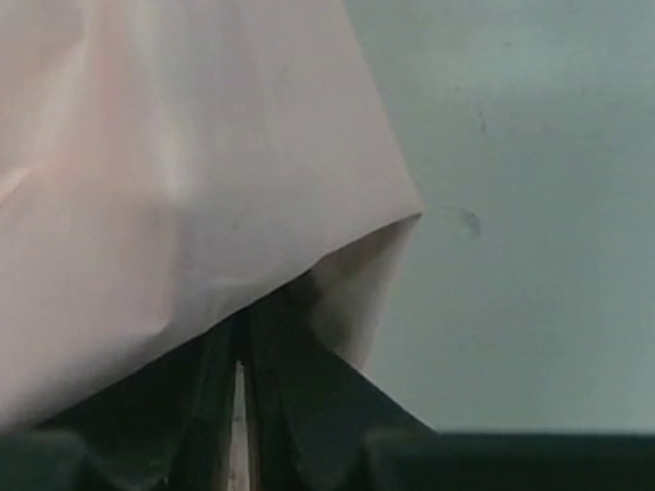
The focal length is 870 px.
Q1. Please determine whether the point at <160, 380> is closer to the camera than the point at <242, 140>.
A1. Yes.

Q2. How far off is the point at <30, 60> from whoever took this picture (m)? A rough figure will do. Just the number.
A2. 0.12

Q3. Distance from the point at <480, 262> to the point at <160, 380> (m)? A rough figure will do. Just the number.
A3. 0.07

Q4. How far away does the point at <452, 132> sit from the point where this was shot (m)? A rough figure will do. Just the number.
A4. 0.14

